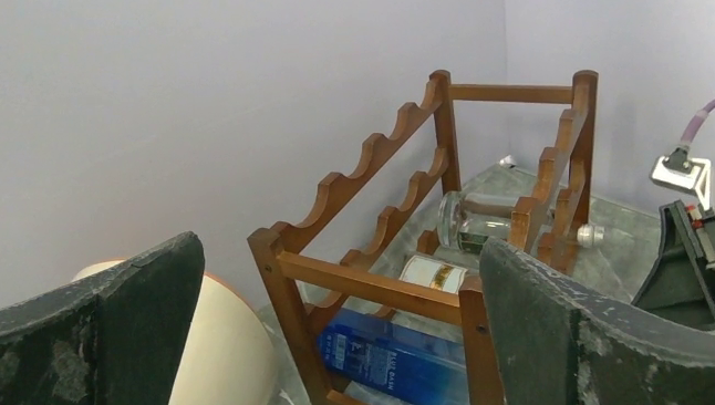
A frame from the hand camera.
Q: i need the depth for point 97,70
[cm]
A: 52.5 cm
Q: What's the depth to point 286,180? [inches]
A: 28.1 in
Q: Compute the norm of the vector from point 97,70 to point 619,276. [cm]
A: 71.6 cm
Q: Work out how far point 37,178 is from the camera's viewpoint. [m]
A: 0.527 m
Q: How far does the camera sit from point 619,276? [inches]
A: 26.2 in
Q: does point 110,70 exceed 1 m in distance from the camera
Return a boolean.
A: false
